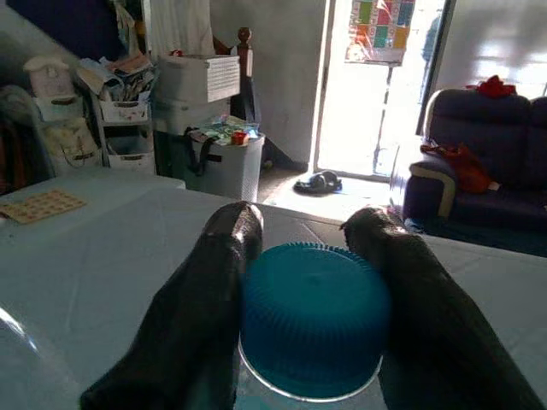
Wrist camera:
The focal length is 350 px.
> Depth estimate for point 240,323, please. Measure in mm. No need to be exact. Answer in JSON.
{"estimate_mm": 68}
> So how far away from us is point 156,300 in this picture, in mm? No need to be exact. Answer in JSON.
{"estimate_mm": 68}
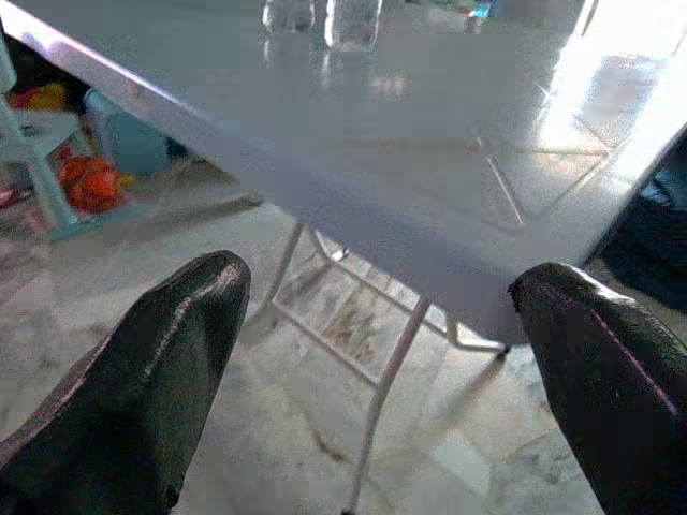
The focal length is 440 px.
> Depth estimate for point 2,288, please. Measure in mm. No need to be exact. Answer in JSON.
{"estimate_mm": 1148}
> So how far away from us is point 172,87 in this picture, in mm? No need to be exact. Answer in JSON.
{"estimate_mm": 319}
